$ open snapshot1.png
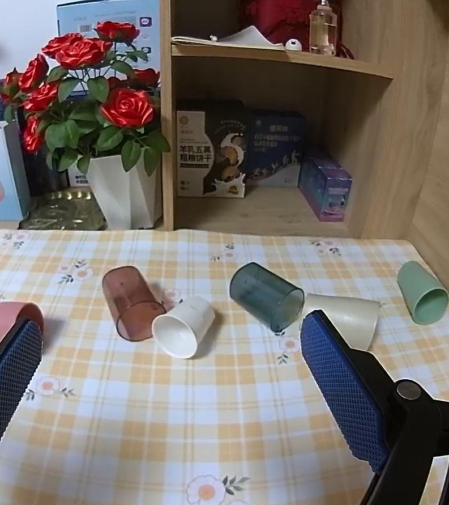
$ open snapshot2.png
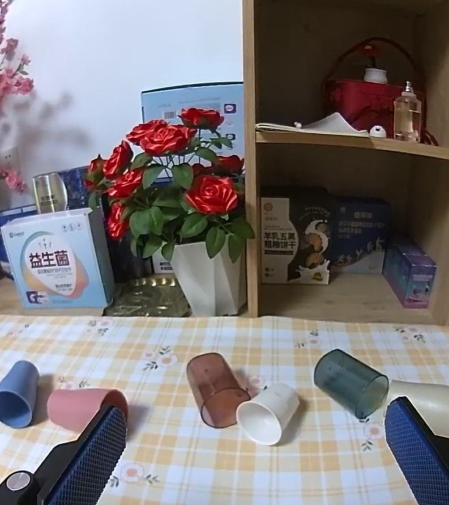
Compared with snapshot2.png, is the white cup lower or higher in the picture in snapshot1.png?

higher

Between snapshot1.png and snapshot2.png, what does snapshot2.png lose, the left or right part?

right

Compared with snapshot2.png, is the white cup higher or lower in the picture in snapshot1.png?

higher

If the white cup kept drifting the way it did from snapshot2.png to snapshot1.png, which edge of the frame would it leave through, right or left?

left

